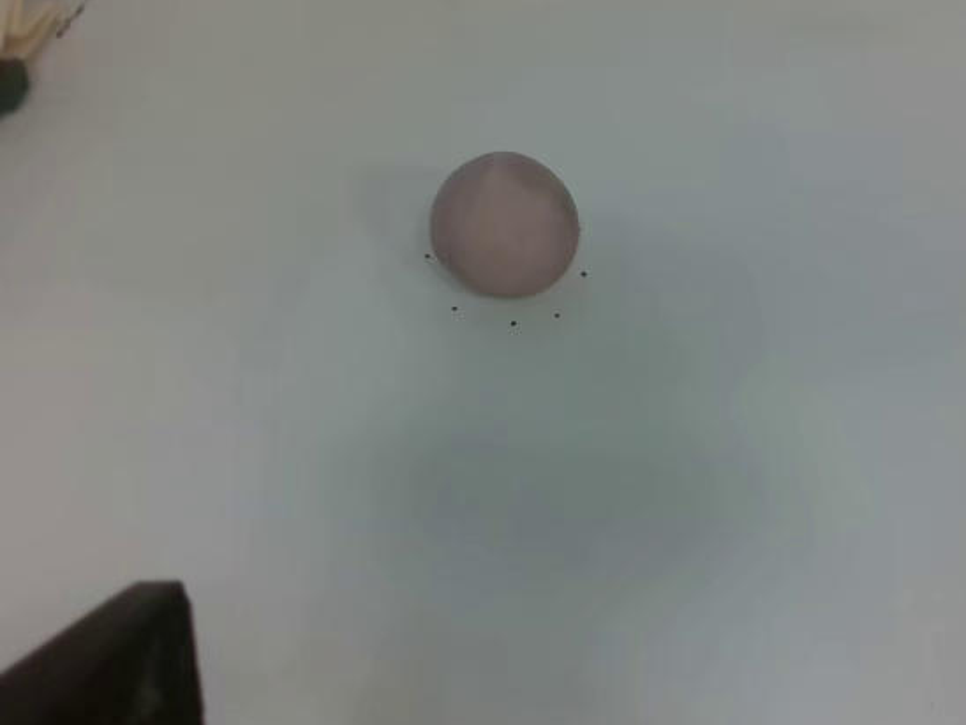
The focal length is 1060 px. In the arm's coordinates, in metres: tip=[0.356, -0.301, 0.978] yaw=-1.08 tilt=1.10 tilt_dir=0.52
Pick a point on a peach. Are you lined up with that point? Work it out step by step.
Peach: pixel (506, 223)
Spot straight below the gripper: below the image
Error right in the image ~ -0.039 m
Error up in the image ~ 0.293 m
Image right, in the arm's axes = (cos(yaw), sin(yaw)) = (cos(-1.08), sin(-1.08)) = (0.471, -0.882)
Image up, in the arm's axes = (-sin(yaw), cos(yaw)) = (0.882, 0.471)
Move = error right * image right + error up * image up = -0.039 * (0.471, -0.882) + 0.293 * (0.882, 0.471) = (0.240, 0.172) m
Target = tip + move = (0.356, -0.301) + (0.240, 0.172) = (0.596, -0.129) m
Length of the move = sqrt(0.240**2 + 0.172**2) = 0.295 m
Lined up (within 0.02 m)? 0.295 >= 0.02, so no
